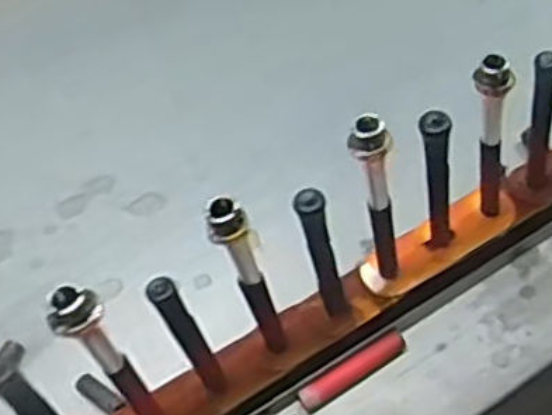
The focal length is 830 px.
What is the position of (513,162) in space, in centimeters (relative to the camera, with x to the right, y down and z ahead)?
(23.0, -4.3, 78.0)

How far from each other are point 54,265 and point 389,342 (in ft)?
1.003

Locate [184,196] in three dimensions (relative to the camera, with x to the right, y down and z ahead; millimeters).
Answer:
(-83, -11, 818)

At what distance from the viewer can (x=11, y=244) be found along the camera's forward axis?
2.630ft

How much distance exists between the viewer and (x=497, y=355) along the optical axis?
25.63 inches

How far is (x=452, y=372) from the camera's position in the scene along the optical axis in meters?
0.649

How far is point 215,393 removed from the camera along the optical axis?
631mm

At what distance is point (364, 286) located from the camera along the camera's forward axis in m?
0.673

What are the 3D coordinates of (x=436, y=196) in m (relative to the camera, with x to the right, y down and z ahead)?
(0.128, -0.009, 0.655)

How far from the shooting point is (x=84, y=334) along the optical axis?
0.517 meters

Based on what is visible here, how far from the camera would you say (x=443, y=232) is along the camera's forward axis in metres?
0.678

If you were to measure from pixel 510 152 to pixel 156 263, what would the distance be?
0.345 m

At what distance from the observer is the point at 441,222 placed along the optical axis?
670mm

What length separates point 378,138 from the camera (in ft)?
1.753
